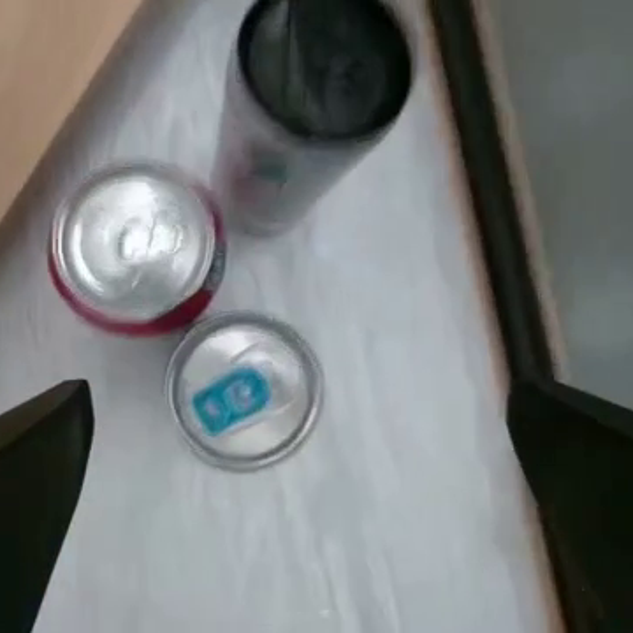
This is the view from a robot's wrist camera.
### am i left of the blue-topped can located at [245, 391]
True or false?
false

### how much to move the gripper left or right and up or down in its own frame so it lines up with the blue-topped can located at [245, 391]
1.0 centimeters left, 3.2 centimeters down

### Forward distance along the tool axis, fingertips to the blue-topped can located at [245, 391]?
7.0 centimeters

